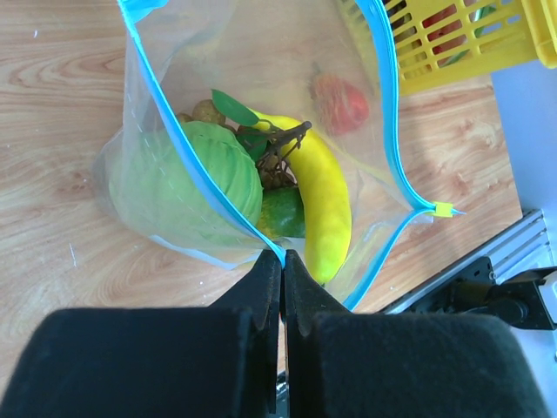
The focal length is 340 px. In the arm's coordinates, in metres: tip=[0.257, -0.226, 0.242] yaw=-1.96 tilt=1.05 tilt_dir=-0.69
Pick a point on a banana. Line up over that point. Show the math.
Banana: at (324, 196)
Going straight down, the gripper lands at: (181, 248)
Offset right in the image ≈ 0.065 m
Offset up in the image ≈ 0.040 m
Image right, in the arm's axes = (cos(yaw), sin(yaw)) = (cos(-1.96), sin(-1.96)) = (-0.379, -0.925)
Image up, in the arm's axes = (-sin(yaw), cos(yaw)) = (0.925, -0.379)
Move = offset right × image right + offset up × image up = 0.065 × (-0.379, -0.925) + 0.040 × (0.925, -0.379) = (0.012, -0.075) m
New position = tip + move = (0.257, -0.226) + (0.012, -0.075) = (0.269, -0.301) m
Distance to move = √(0.012² + (-0.075)²) = 0.076 m
Lined up before the move (within 0.02 m)? 0.076 ≥ 0.02, so no
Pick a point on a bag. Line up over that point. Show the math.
Bag: at (200, 52)
Going straight down, the gripper lands at: (181, 248)
Offset right in the image ≈ 0.003 m
Offset up in the image ≈ 0.203 m
Image right, in the arm's axes = (cos(yaw), sin(yaw)) = (cos(-1.96), sin(-1.96)) = (-0.379, -0.925)
Image up, in the arm's axes = (-sin(yaw), cos(yaw)) = (0.925, -0.379)
Move = offset right × image right + offset up × image up = 0.003 × (-0.379, -0.925) + 0.203 × (0.925, -0.379) = (0.187, -0.080) m
New position = tip + move = (0.257, -0.226) + (0.187, -0.080) = (0.444, -0.306) m
Distance to move = √(0.187² + (-0.080)²) = 0.203 m
Lined up before the move (within 0.02 m)? 0.203 ≥ 0.02, so no
